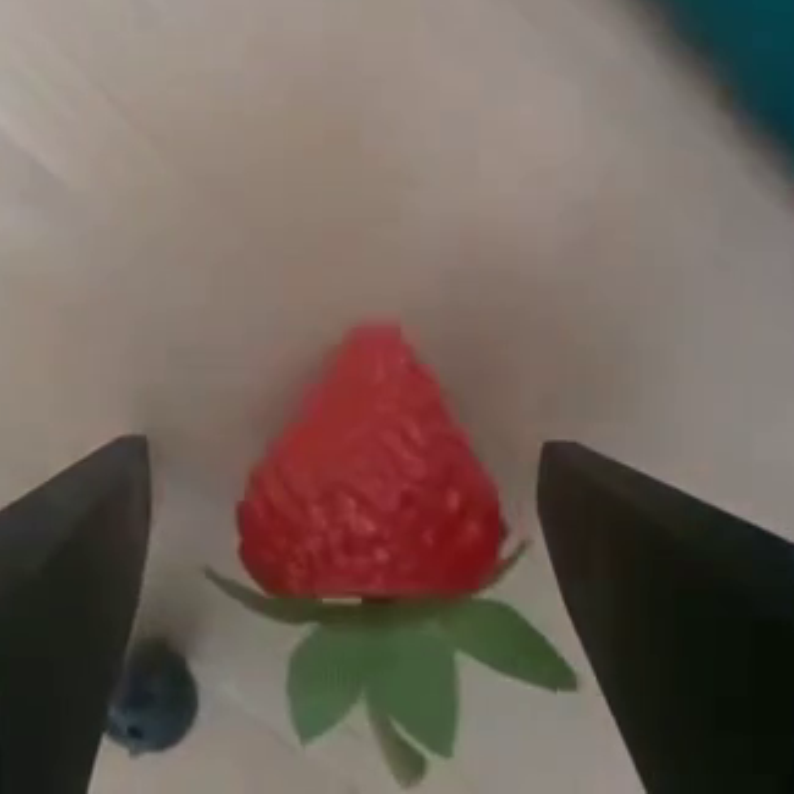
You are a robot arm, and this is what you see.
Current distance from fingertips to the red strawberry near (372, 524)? About 0.016 meters
